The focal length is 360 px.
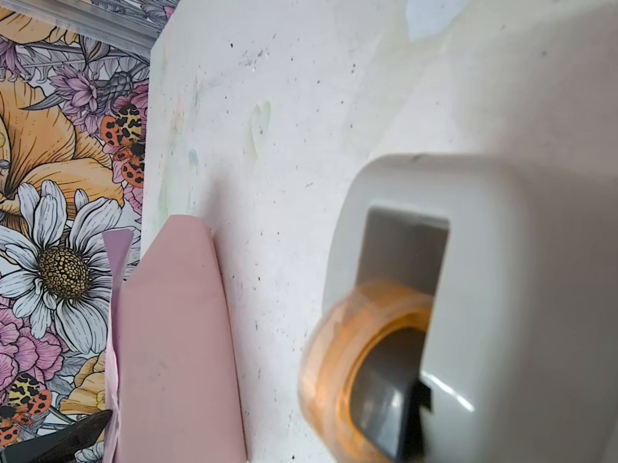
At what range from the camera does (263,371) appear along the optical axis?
23.5cm

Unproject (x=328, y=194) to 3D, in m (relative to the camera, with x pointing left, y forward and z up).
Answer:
(-0.011, 0.186, 0.016)

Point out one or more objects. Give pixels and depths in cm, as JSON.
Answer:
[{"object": "tape roll", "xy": [334, 351], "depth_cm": 7.0}]

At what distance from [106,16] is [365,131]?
2.566ft

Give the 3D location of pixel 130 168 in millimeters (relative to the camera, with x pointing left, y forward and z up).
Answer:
(372, 829, 118)

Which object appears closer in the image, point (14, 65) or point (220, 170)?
point (220, 170)

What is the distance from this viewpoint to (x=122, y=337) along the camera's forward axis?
0.837 feet

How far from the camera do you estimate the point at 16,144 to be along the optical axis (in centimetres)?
74.2

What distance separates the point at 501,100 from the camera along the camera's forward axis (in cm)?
10.6

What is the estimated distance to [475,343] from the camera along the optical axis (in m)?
0.052

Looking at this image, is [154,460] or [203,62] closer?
[154,460]

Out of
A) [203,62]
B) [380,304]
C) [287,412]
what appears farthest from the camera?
[203,62]

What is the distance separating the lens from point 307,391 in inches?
2.88

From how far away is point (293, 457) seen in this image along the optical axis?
0.635 feet

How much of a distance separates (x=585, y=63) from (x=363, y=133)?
9.0 cm

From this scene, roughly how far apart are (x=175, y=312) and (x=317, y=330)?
0.230m

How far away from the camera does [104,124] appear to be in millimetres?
802

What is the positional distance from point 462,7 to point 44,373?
96.1 cm
